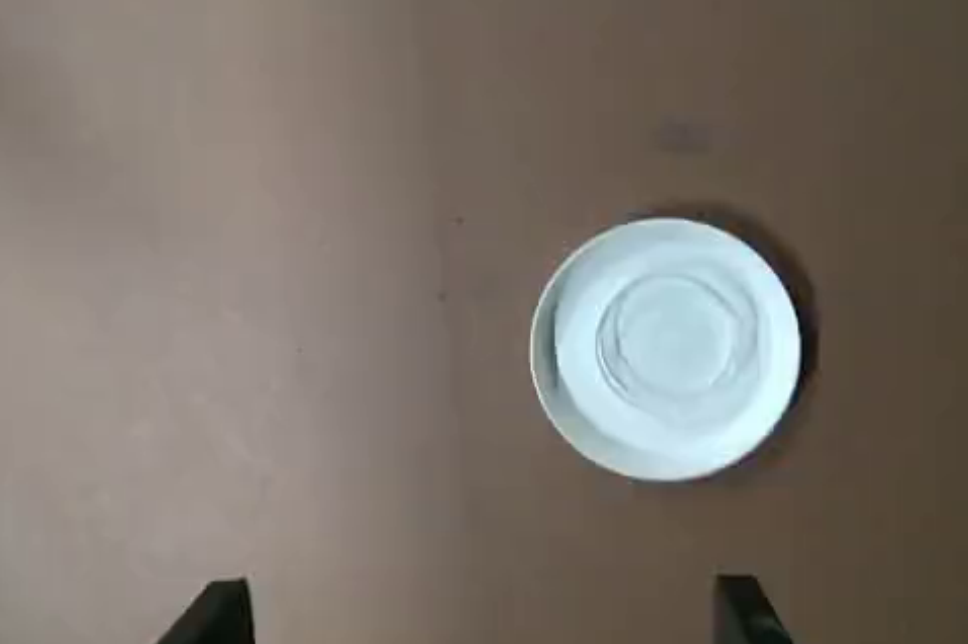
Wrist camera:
Question: do i go right to grab the rimmed dish at x=667, y=347? Answer yes or no.
Answer: yes

Question: The rimmed dish at x=667, y=347 — how far ahead of the fingertips along the approach axis?
Answer: about 40.2 centimetres

